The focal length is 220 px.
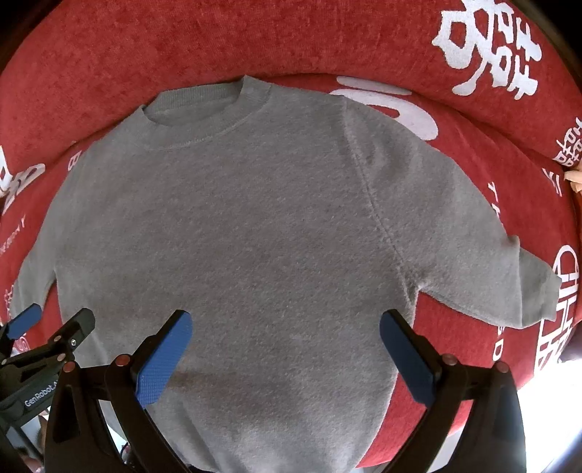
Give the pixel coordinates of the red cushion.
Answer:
[255,40]

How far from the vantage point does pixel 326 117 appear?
0.186 meters

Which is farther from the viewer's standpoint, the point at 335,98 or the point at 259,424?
the point at 335,98

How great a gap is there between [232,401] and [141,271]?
139 mm

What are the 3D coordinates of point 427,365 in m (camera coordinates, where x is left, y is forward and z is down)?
(-0.050, 0.061, 0.042)

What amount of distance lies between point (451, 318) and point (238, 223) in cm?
21.0

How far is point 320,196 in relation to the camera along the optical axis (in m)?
0.175

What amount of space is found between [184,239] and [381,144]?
19.6 cm

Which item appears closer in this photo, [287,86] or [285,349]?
[285,349]

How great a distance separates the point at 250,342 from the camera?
16.0 cm

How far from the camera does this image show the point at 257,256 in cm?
17.0

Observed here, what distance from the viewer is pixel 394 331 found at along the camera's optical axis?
0.092 meters

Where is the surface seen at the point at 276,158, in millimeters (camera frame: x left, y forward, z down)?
(9, 182, -77)

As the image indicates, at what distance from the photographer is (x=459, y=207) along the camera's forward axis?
170 millimetres

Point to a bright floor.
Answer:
(546,400)

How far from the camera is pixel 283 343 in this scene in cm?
15.9

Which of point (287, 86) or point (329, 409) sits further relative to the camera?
point (287, 86)

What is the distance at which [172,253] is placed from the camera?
0.174 metres

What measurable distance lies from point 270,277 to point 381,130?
0.172 meters
